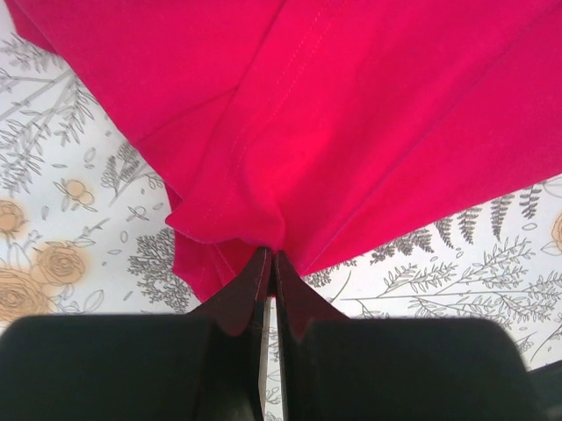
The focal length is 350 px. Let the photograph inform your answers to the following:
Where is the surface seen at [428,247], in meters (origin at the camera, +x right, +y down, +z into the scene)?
(0.098, 0.022, 0.217)

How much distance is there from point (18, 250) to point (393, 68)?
22.9 centimetres

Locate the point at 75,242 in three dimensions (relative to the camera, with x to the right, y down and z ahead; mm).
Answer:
(-117, 17, 202)

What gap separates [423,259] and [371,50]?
0.13 m

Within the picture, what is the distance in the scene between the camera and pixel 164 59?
15.5 centimetres

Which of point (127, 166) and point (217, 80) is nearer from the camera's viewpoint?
point (217, 80)

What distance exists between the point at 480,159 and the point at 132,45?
18.6 cm

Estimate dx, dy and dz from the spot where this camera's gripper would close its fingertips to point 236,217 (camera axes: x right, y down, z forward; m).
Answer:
(-0.017, -0.016, 0.022)

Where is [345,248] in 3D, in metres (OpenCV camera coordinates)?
(0.042, 0.020, 0.201)

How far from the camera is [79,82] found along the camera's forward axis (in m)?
0.17

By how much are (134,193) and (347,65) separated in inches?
5.14

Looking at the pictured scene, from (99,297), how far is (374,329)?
0.23 m

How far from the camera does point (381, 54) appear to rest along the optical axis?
15.6 centimetres

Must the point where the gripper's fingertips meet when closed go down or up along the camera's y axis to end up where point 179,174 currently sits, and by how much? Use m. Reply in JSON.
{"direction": "up", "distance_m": 0.038}

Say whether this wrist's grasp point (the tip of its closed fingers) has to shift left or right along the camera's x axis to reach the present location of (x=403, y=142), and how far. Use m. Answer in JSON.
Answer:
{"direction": "right", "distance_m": 0.063}

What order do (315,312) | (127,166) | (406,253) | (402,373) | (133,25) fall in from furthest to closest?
(406,253) → (127,166) → (133,25) → (315,312) → (402,373)

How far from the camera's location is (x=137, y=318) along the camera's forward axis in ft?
0.11

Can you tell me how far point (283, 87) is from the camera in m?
0.16

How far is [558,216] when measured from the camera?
8.42 inches

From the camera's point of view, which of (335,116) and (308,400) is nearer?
(308,400)

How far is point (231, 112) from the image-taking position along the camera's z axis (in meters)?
0.16

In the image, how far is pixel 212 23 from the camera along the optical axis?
152 millimetres

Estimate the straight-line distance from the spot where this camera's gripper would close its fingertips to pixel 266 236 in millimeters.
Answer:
21

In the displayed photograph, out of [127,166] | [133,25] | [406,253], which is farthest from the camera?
[406,253]

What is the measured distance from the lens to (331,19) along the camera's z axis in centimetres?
15.0

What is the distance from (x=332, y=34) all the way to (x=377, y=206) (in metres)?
0.09
